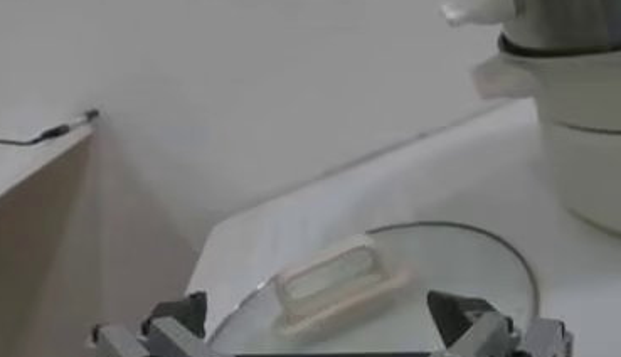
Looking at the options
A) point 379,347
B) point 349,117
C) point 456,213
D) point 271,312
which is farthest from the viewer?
point 349,117

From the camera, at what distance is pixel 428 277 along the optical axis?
465 mm

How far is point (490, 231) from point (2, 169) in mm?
520

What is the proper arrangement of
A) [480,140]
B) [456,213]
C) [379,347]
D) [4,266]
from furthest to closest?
[4,266], [480,140], [456,213], [379,347]

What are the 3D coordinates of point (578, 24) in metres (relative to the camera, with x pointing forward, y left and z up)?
(0.339, -0.162, 0.093)

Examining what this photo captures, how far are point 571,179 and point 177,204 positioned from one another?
55.4cm

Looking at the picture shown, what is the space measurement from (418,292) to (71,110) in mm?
560

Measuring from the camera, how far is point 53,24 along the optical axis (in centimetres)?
72.4

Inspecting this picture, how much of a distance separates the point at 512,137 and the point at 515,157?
0.182ft

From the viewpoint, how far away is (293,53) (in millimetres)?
733

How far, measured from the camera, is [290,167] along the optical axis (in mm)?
788

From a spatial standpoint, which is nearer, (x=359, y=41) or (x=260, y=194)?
(x=359, y=41)

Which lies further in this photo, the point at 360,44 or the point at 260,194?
the point at 260,194

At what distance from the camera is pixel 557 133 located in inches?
16.26

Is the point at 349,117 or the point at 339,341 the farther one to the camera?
the point at 349,117

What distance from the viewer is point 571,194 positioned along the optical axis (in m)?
0.432

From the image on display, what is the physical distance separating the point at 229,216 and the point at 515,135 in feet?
1.338

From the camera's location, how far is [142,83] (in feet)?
2.460

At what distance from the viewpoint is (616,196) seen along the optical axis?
0.380m

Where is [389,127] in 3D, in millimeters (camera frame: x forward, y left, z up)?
(767, -108, 71)

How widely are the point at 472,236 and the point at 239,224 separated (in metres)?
0.356

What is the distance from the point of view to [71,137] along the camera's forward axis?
69.9 cm

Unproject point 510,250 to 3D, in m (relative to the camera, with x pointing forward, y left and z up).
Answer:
(0.452, -0.161, -0.058)
